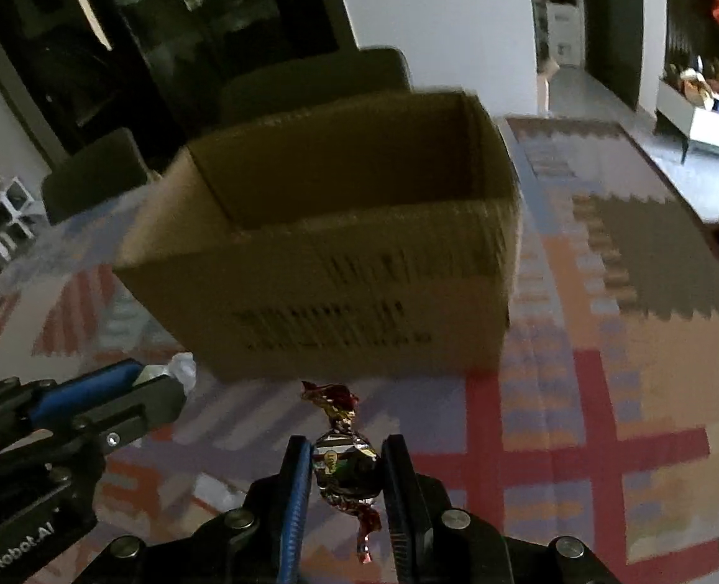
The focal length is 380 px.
Q: What's the as-the-crow-flies distance from pixel (x=128, y=257) to pixel (x=316, y=550)?
[1] 0.137 m
[2] 0.227 m
[3] 0.377 m
A: 2
Q: Can you tell how far pixel (x=316, y=550) is from the camera?
[1] 0.292 m
[2] 0.207 m
A: 2
Q: What's the z-distance of pixel (x=33, y=212) from the camera?
[1] 0.614 m
[2] 1.448 m
[3] 0.943 m
[4] 2.225 m
A: 2
Q: So how far is pixel (x=215, y=125) from pixel (x=380, y=148)?
[1] 6.197 m
[2] 2.396 m
[3] 1.490 m
[4] 3.853 m
A: 3
Q: If I'm looking through this camera, how far away is pixel (x=128, y=257)?
[1] 0.099 m
[2] 0.460 m
[3] 0.213 m
A: 3
Q: I'm wondering how far pixel (x=33, y=212) is from pixel (x=48, y=155).
[1] 0.089 m
[2] 0.209 m
[3] 0.136 m
[4] 0.321 m
A: 4
Q: What's the camera's distance to pixel (x=48, y=155)?
[1] 0.331 m
[2] 0.163 m
[3] 0.672 m
[4] 1.363 m
A: 4
Q: I need to know if pixel (x=380, y=148) is closer than 0.5 m to the camera.
[1] Yes
[2] No
A: 1
